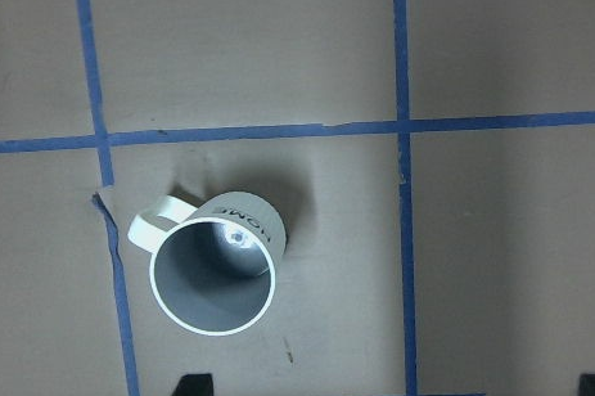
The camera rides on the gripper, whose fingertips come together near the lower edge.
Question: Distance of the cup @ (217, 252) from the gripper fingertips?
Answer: 351 millimeters

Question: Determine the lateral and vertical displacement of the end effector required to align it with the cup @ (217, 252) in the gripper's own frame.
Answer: 120 millimeters left, then 44 millimeters down

